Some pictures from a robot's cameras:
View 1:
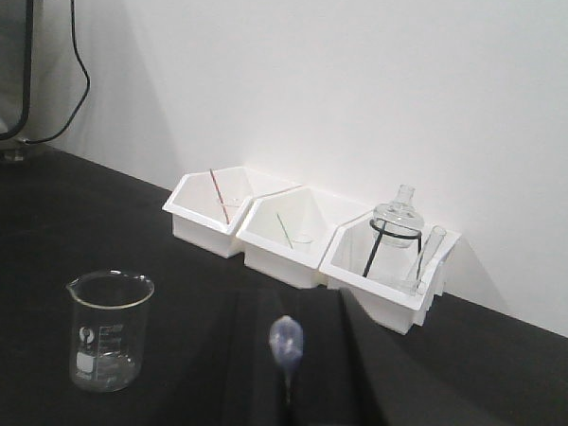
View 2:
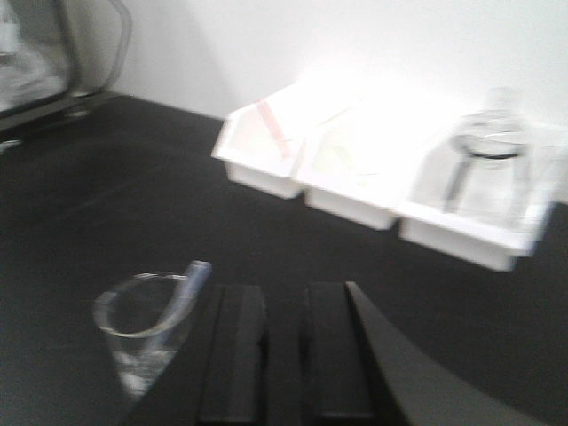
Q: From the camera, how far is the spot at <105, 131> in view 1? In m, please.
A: 1.207m or so.
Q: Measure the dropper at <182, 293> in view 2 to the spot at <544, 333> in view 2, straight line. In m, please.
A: About 0.367m apart.
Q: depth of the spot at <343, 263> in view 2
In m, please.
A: Depth: 0.559m.
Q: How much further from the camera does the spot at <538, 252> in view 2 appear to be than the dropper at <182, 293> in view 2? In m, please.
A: Around 0.163m deeper.
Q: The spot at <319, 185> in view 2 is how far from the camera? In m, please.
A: Roughly 0.621m.
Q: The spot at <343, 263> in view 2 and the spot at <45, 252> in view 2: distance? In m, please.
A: It's about 0.410m.
